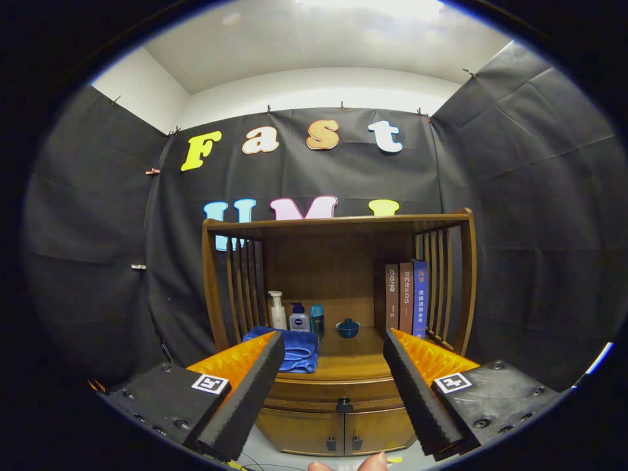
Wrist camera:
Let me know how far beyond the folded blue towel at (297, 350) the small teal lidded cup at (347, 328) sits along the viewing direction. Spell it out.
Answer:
Fifteen centimetres
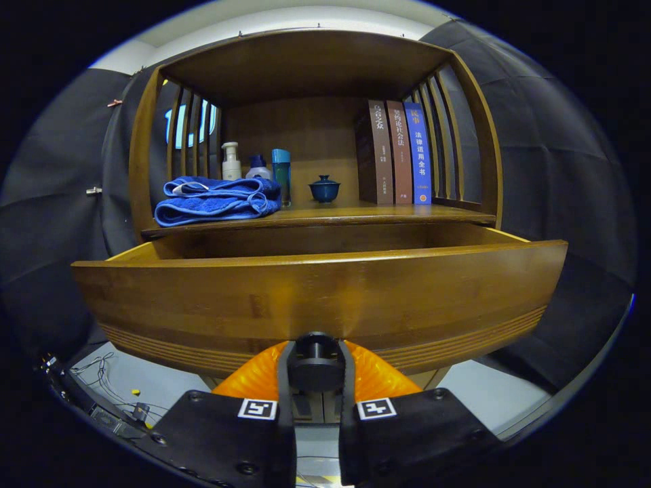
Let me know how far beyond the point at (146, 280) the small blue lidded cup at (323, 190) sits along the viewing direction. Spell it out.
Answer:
Thirty-four centimetres
